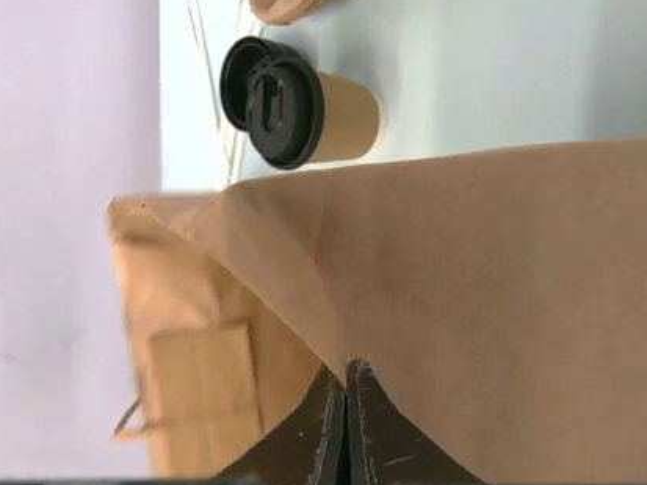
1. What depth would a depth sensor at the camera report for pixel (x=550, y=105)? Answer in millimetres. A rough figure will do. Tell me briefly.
Estimated at 426mm.
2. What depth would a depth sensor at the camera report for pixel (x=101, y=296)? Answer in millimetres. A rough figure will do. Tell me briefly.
Estimated at 917mm.
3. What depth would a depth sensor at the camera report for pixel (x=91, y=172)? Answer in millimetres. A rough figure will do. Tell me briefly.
Estimated at 884mm.
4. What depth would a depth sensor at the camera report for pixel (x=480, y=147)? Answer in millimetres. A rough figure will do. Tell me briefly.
Estimated at 473mm.
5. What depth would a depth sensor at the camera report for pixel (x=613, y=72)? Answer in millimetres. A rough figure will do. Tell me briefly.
Estimated at 391mm.
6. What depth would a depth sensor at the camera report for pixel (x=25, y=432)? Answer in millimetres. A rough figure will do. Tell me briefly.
Estimated at 876mm.
